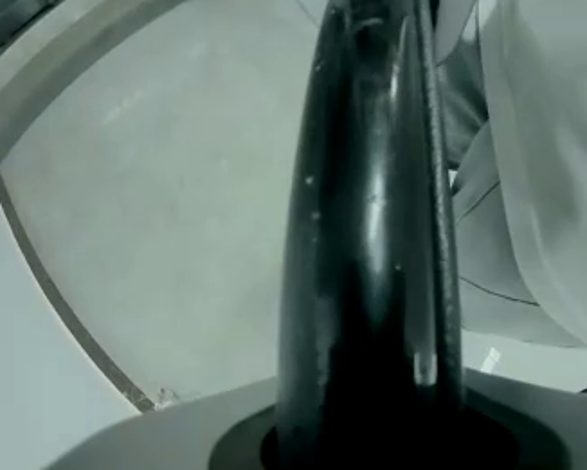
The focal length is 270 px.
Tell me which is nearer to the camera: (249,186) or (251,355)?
(251,355)

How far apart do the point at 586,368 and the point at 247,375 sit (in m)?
1.582

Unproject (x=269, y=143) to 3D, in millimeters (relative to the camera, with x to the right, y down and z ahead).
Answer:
(-113, -388, 1157)

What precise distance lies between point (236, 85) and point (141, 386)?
131.9 centimetres

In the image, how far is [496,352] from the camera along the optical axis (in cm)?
85.8

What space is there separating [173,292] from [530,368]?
149.6 cm

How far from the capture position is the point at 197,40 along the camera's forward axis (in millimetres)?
1375

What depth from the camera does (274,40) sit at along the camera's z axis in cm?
134.3

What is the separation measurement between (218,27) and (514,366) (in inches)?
90.97

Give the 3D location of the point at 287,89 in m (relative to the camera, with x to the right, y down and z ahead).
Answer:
(-0.057, -0.693, 1.237)

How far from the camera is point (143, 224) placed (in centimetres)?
109.3

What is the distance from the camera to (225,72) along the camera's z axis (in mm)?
1288

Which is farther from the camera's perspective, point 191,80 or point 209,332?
point 191,80

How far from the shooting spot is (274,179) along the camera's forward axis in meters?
1.109

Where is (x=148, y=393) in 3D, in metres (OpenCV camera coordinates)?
(-0.549, 0.556, 0.912)

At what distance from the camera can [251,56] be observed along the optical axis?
131.2 centimetres

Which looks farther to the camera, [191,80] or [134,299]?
[191,80]

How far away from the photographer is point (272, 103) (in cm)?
121.6

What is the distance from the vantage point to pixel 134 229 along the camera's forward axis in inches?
42.90

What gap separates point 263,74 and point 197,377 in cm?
133.5

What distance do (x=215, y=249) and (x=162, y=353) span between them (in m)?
0.424
